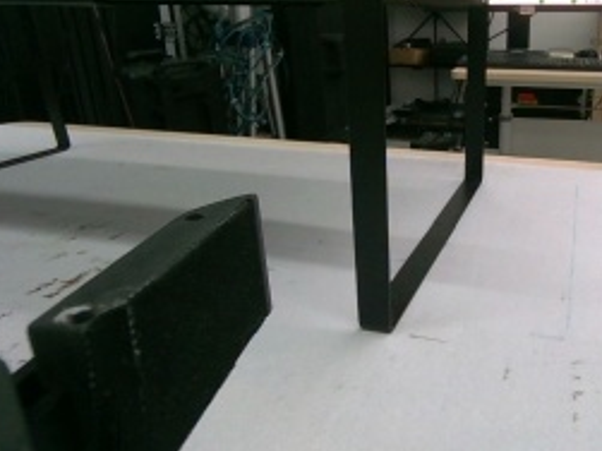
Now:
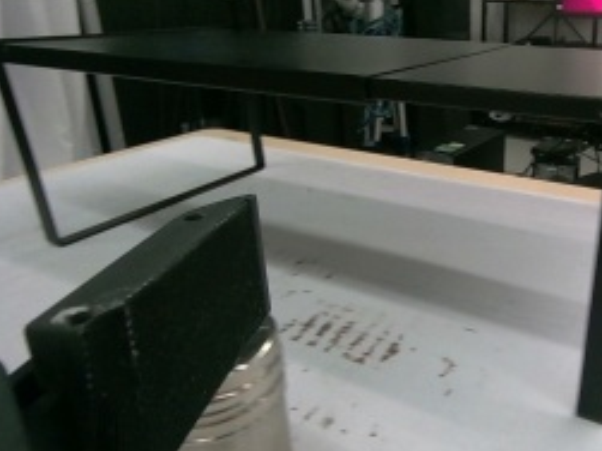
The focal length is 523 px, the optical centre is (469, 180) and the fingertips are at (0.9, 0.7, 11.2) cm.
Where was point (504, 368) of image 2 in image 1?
[295, 297]
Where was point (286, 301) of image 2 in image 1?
[53, 262]
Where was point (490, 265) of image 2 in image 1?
[305, 213]
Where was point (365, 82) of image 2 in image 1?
out of view
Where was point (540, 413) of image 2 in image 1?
[323, 331]
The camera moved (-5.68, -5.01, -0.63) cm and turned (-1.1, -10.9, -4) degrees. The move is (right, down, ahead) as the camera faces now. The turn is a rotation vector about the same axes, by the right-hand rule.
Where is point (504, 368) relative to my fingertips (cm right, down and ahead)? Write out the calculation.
In image 1: (295, 297)
Lens distortion: small
Corrected for the turn = (295, 297) rotated by (1.1, 10.9, 4) degrees = (394, 273)
Disparity in x = 394 − 504 = -110 px
Pixels from centre = 394 − 469 = -75 px
Depth = (focal length × move right − pixels from centre × move ahead) / disparity = (523 × (-5.68) − (-75) × (-0.63)) / (-110) = (-2970.64 − 47.25) / (-110) = -3017.89 / (-110) = 27.4 cm
Right of the camera = (x − centre x) × depth / focal length = (504 − 469) × 27.4 / 523 = 1.8 cm
Down from the camera = (y − centre y) × depth / focal length = (368 − 180) × 27.4 / 523 = 9.8 cm
From the fingertips = (right, down, depth) − fingertips = (1.8, 9.8, 27.4) − (0.9, 0.7, 11.2) = (0.9, 9.1, 16.2) cm
Between the fingers? no
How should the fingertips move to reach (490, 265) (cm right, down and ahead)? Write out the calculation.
In image 1: (305, 213)
Lens distortion: small
Corrected for the turn = (305, 213) rotated by (1.1, 10.9, 4) degrees = (408, 194)
Disparity in x = 408 − 490 = -82 px
Pixels from centre = 408 − 469 = -61 px
Depth = (focal length × move right − pixels from centre × move ahead) / disparity = (523 × (-5.68) − (-61) × (-0.63)) / (-82) = (-2970.64 − 38.43) / (-82) = -3009.07 / (-82) = 36.7 cm
Right of the camera = (x − centre x) × depth / focal length = (490 − 469) × 36.7 / 523 = 1.5 cm
Down from the camera = (y − centre y) × depth / focal length = (265 − 180) × 36.7 / 523 = 6.0 cm
From the fingertips = (right, down, depth) − fingertips = (1.5, 6.0, 36.7) − (0.9, 0.7, 11.2) = (0.6, 5.3, 25.5) cm
Between the fingers? no
